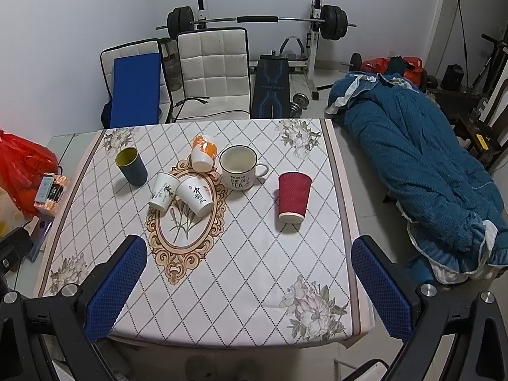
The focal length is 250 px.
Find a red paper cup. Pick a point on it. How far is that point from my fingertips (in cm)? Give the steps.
Where the fingertips would meet: at (250, 233), depth ≈ 12.9 cm
Red paper cup: at (292, 196), depth ≈ 56.9 cm
Forward = object depth - fingertip depth = 56.9 - 12.9 = 44.0 cm
Right of the fingertips ≈ 10.2 cm
Down from the fingertips ≈ 3.6 cm
Straight-line distance = √(forward² + right² + down²) = √(44.0² + 10.2² + 3.6²) = 45.3 cm
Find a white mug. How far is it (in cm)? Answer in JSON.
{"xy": [241, 167], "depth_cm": 60.6}
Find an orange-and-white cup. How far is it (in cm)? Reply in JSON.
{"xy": [203, 151], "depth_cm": 66.9}
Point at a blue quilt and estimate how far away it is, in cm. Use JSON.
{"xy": [418, 175], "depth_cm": 103.7}
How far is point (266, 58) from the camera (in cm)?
216.9
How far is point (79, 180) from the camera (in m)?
0.70
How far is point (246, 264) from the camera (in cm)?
53.3
